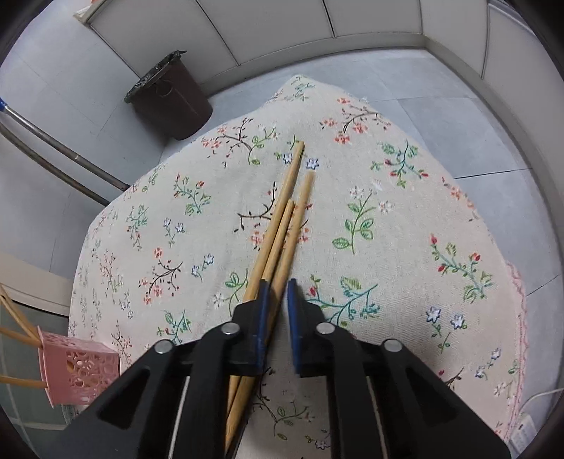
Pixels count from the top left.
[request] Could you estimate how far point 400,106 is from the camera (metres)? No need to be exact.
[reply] 0.46m
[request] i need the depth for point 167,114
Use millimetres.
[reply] 619mm
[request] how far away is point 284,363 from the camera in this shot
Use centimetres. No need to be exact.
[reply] 11cm
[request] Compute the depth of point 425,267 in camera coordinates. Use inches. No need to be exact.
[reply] 4in
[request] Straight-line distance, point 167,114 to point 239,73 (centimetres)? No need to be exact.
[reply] 35cm
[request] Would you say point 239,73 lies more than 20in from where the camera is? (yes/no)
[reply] yes
